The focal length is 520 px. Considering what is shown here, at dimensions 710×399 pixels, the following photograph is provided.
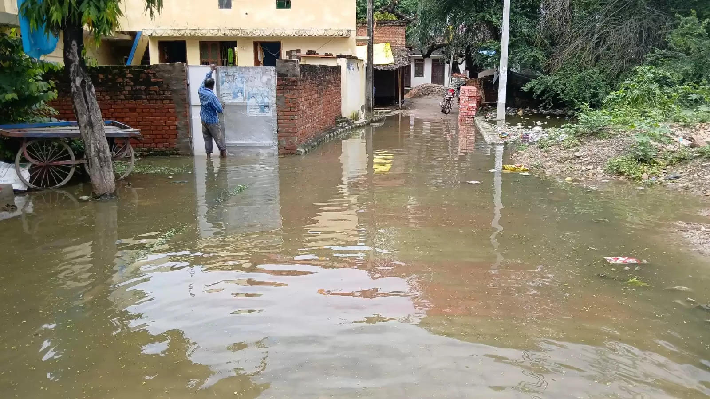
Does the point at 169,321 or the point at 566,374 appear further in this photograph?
the point at 169,321

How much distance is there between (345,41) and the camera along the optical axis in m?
19.0

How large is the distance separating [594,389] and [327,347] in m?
1.58

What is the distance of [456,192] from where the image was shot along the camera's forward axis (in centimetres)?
754

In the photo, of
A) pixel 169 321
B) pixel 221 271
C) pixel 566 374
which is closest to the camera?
pixel 566 374

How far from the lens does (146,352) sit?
3324mm

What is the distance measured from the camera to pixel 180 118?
1056 cm

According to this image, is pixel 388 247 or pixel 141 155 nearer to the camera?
pixel 388 247

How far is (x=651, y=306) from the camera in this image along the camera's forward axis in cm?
394

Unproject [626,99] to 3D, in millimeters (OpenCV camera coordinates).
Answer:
(6352, -2339, 12266)

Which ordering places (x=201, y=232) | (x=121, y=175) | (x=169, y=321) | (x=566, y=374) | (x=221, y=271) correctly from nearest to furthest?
1. (x=566, y=374)
2. (x=169, y=321)
3. (x=221, y=271)
4. (x=201, y=232)
5. (x=121, y=175)

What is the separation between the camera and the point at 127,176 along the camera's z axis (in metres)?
8.61

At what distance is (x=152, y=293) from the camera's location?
4180 millimetres

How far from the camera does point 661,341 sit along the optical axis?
11.3 ft

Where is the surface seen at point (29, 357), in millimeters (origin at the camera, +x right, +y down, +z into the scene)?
(-2029, 985, 3275)

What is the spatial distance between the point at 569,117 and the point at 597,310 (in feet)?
57.0

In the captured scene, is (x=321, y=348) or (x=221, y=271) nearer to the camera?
(x=321, y=348)

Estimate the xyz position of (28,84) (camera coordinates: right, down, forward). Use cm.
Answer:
(-473, -167, 760)

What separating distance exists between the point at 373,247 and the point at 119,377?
2.71 meters

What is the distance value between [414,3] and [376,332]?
1079 inches

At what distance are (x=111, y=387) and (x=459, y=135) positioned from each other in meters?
13.1

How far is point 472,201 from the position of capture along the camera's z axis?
7.04m

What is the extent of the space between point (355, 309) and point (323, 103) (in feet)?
34.3
